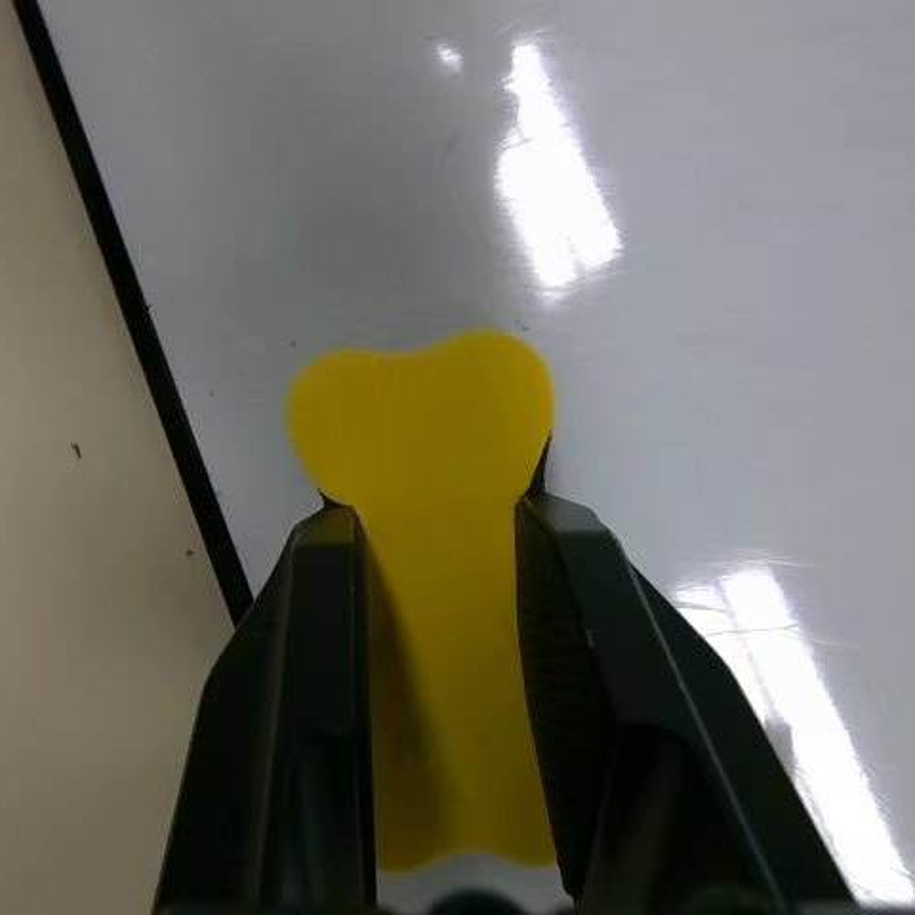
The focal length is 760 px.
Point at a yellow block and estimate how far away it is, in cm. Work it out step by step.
Position in the image: (424, 439)
Edges: (418, 353), (438, 854)
Span in pixels = sqrt((438 - 418)^2 + (854 - 353)^2) = 501 px
Real span ≈ 6.1 cm
Depth = focal length * real span / span in pixels = 760 * 6.1 / 501 = 9.3 cm
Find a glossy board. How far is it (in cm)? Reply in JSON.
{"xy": [374, 172], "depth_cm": 13.0}
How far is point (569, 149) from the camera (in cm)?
12.5
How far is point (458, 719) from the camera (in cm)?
9.0
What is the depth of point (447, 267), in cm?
12.7
